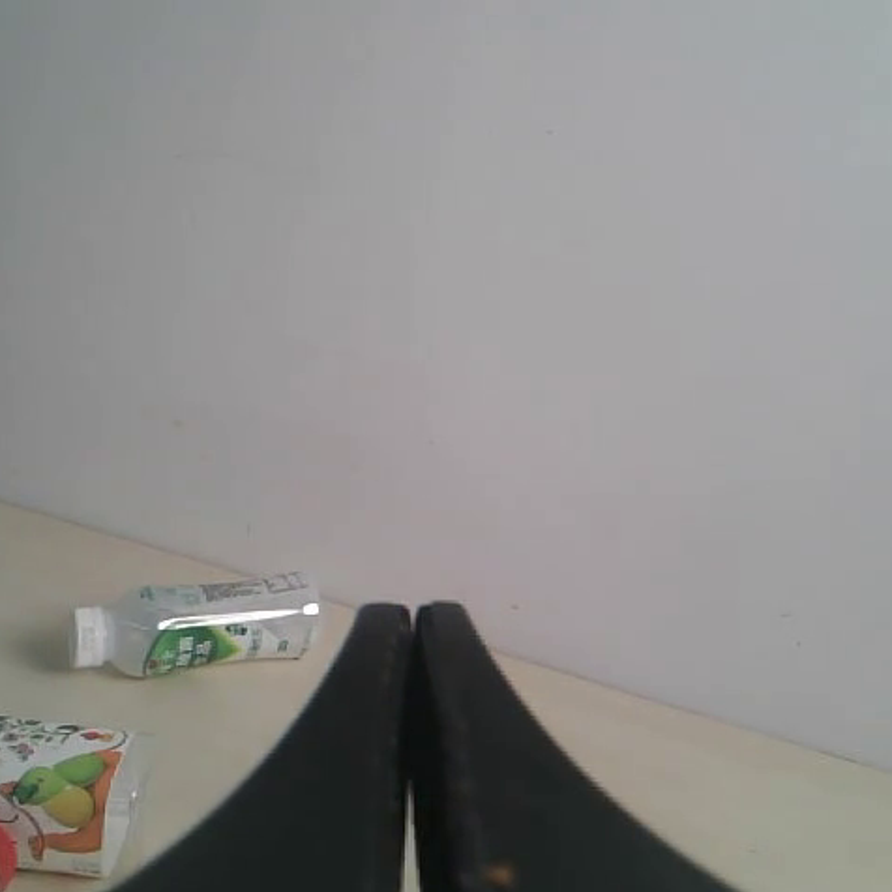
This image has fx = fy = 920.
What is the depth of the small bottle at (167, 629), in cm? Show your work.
Physical size ≈ 17.5 cm
Edge pixels: (69, 639), (319, 614)
Size in the image = √((319 - 69)² + (639 - 614)²) = 251 px
Depth = focal length × physical size / size in the image = 920 × 17.5 / 251 = 64.1 cm
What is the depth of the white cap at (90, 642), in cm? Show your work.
Physical size ≈ 4.0 cm
Edge pixels: (90, 608), (90, 666)
Size in the image = 666 - 608 = 58 px
Depth = focal length × physical size / size in the image = 920 × 4.0 / 58 = 63.4 cm
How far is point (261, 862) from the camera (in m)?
0.064
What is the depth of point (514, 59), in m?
0.649
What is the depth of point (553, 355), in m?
0.689
